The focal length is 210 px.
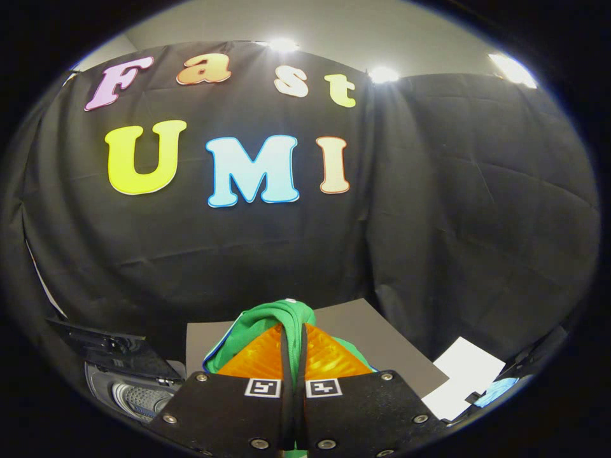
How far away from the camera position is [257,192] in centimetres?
78.4

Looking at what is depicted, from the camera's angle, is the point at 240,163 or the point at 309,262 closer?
the point at 240,163

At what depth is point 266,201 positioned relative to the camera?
80.9cm

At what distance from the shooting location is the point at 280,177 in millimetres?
811

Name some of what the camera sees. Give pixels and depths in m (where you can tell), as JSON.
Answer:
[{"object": "green garment", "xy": [268, 316]}, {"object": "counter", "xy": [389, 346], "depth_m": 0.295}, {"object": "washing machine", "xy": [132, 381]}]

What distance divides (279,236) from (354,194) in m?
0.448

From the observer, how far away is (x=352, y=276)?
3.773ft

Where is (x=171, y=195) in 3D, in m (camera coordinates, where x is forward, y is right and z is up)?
(0.631, -0.479, 0.144)

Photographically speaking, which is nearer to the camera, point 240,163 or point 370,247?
point 240,163

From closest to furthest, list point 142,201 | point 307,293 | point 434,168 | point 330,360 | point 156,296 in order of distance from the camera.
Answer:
1. point 330,360
2. point 142,201
3. point 156,296
4. point 434,168
5. point 307,293

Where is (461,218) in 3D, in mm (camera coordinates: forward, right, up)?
(692, 654, 59)

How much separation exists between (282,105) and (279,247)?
0.715 m

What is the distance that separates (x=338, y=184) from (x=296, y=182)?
0.217 metres

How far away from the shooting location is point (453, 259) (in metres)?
0.727

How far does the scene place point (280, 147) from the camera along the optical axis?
782mm

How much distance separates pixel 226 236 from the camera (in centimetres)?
76.2

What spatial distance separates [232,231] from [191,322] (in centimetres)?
51.8

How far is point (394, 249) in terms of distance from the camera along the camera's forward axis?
95.0 cm
